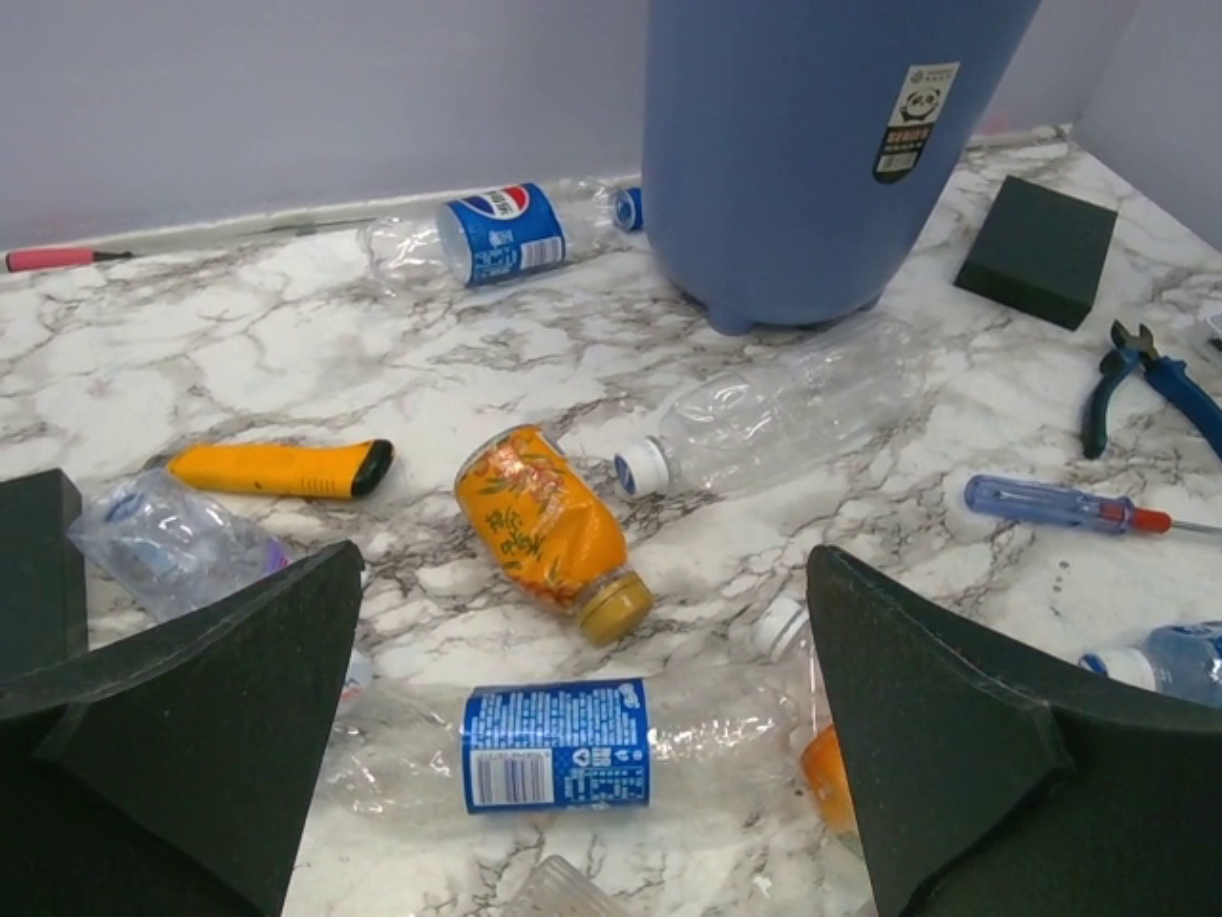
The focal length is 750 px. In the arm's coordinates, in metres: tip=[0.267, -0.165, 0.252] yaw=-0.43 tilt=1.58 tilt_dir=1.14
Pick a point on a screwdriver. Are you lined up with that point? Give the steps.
Screwdriver: at (1024, 501)
Spot straight below the gripper: (559, 857)
Offset right in the picture ≈ 0.274 m
Offset up in the picture ≈ 0.196 m
Picture right, in the arm's axes = (cos(yaw), sin(yaw)) = (cos(-0.43), sin(-0.43)) = (0.909, -0.417)
Picture up, in the arm's axes = (-sin(yaw), cos(yaw)) = (0.417, 0.909)
Move = offset right * picture right + offset up * picture up = 0.274 * (0.909, -0.417) + 0.196 * (0.417, 0.909) = (0.331, 0.064) m
Target = tip + move = (0.267, -0.165) + (0.331, 0.064) = (0.598, -0.101) m
Distance to move = sqrt(0.331^2 + 0.064^2) = 0.337 m
Lined up (within 0.02 m)? 0.337 >= 0.02, so no
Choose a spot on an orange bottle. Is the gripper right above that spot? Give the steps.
Orange bottle: at (545, 526)
Spot straight below the gripper: (559, 857)
Offset right in the picture ≈ -0.015 m
Offset up in the picture ≈ 0.141 m
Picture right, in the arm's axes = (cos(yaw), sin(yaw)) = (cos(-0.43), sin(-0.43)) = (0.909, -0.417)
Picture up, in the arm's axes = (-sin(yaw), cos(yaw)) = (0.417, 0.909)
Move = offset right * picture right + offset up * picture up = -0.015 * (0.909, -0.417) + 0.141 * (0.417, 0.909) = (0.045, 0.134) m
Target = tip + move = (0.267, -0.165) + (0.045, 0.134) = (0.312, -0.031) m
Distance to move = sqrt(0.045^2 + 0.134^2) = 0.141 m
Lined up (within 0.02 m)? 0.141 >= 0.02, so no
